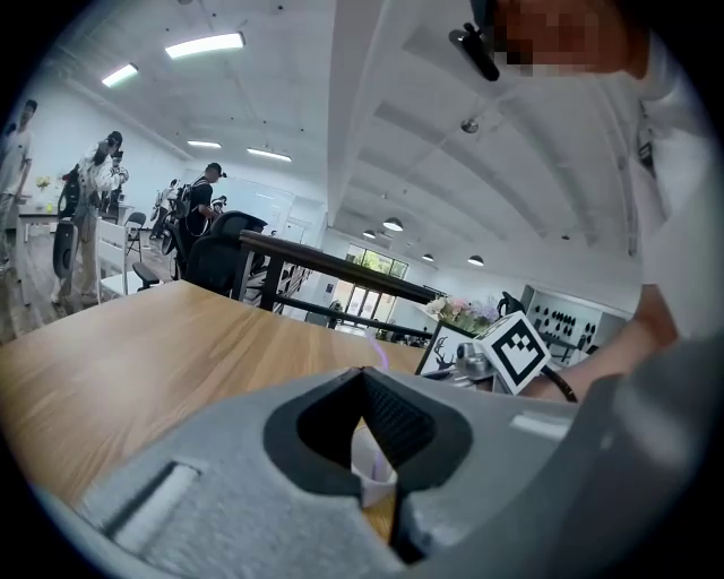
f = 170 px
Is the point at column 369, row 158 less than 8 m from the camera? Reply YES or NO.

YES

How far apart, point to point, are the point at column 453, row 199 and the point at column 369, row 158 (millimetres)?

approximately 2621 mm

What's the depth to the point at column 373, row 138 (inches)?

approximately 118.2 in

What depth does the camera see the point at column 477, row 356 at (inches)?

approximately 6.6 in

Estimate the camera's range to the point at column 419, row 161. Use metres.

approximately 3.301 m

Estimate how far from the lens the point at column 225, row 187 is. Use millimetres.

approximately 3978 mm

